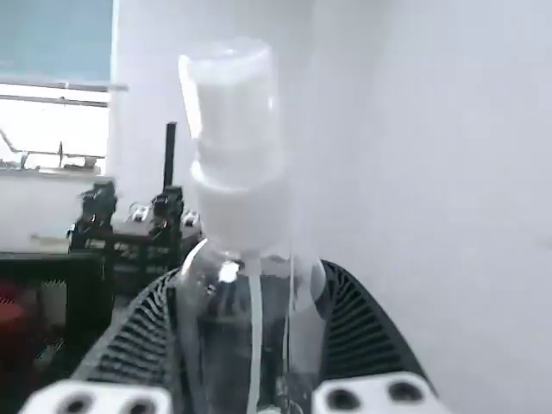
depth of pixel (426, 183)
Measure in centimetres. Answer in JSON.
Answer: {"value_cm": 107}
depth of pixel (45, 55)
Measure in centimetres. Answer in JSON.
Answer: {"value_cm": 294}
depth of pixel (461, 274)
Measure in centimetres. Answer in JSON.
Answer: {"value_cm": 93}
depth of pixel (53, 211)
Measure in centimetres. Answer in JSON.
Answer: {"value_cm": 293}
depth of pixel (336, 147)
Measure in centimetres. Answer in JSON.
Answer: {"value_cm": 166}
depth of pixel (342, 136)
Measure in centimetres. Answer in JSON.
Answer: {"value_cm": 160}
